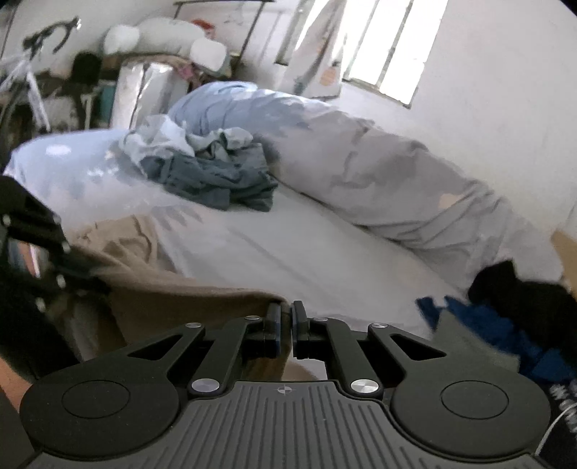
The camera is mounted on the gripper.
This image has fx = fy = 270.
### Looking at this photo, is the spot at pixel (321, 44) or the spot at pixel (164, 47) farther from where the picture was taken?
The spot at pixel (321, 44) sits farther back.

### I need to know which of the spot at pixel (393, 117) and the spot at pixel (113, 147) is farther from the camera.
The spot at pixel (393, 117) is further away.

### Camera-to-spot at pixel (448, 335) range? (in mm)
Its depth is about 434 mm.

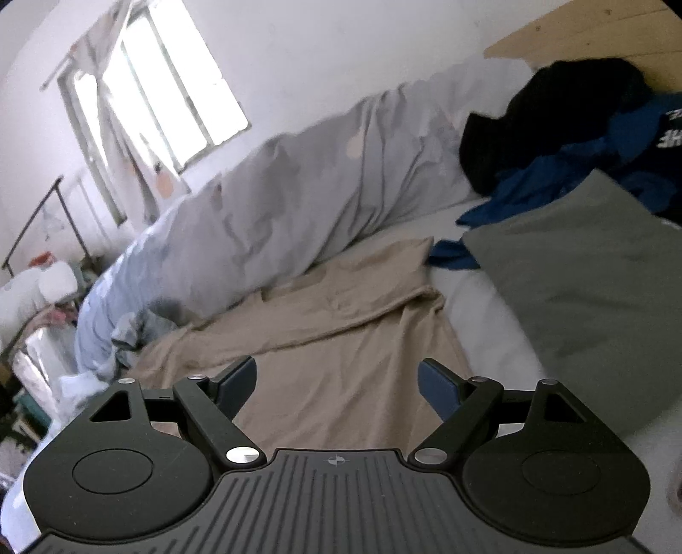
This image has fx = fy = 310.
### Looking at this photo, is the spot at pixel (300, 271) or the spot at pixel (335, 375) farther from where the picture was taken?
The spot at pixel (300, 271) sits farther back.

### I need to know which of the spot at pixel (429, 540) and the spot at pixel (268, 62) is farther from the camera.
The spot at pixel (268, 62) is further away.

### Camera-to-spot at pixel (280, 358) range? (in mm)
Its depth is about 417 mm.

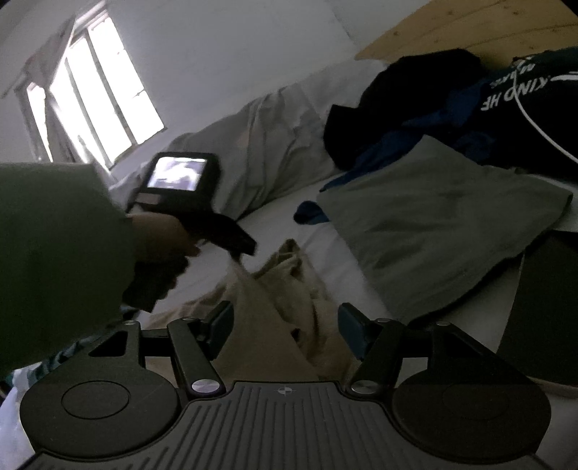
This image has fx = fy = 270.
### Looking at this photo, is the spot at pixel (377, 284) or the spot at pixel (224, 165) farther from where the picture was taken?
The spot at pixel (224, 165) sits farther back.

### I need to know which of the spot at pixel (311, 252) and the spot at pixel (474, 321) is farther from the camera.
The spot at pixel (311, 252) is further away.

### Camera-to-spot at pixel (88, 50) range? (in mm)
Its depth is about 1039 mm.

